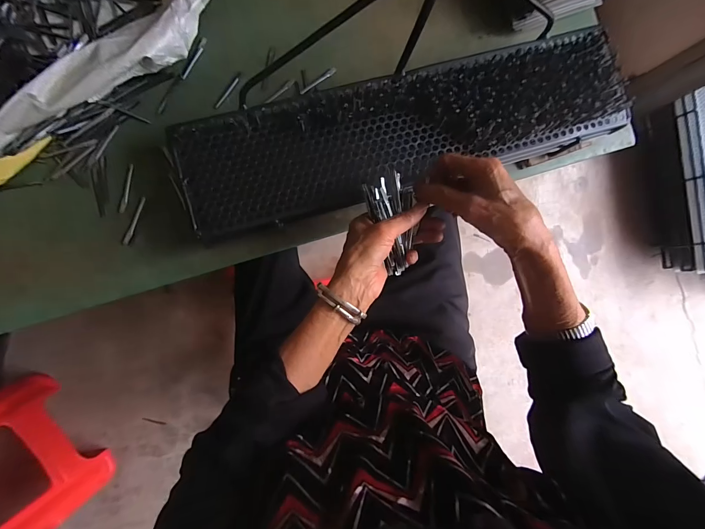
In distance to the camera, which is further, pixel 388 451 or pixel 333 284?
pixel 333 284

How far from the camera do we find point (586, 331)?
0.331 metres

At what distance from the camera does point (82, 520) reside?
945mm

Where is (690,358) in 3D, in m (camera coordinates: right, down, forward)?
(1.300, 0.363, 1.214)

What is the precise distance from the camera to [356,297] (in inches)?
12.47

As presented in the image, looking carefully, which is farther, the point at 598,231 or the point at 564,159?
the point at 598,231

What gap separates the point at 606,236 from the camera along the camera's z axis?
122.1 centimetres

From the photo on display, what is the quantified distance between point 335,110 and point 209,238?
217 mm

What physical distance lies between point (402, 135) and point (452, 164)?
0.365 ft

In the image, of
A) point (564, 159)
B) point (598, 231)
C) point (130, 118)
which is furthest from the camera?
point (598, 231)

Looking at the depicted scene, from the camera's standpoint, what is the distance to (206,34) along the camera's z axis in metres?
0.444

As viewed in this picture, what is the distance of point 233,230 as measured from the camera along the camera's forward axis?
385mm

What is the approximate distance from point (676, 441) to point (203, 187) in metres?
1.745

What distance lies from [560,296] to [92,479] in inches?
49.59

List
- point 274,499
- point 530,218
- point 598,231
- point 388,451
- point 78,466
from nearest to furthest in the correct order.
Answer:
1. point 274,499
2. point 388,451
3. point 530,218
4. point 78,466
5. point 598,231

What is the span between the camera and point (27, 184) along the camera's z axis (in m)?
0.404

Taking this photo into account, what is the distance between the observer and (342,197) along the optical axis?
39.8cm

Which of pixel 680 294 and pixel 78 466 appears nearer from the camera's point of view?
pixel 78 466

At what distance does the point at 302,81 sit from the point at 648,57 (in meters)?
1.378

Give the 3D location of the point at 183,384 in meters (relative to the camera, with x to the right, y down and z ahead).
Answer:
(-0.548, 0.387, 1.009)

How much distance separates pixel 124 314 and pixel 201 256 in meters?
0.706

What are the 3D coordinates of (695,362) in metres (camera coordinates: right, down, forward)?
(1.334, 0.379, 1.226)

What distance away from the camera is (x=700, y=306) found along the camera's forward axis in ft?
4.272
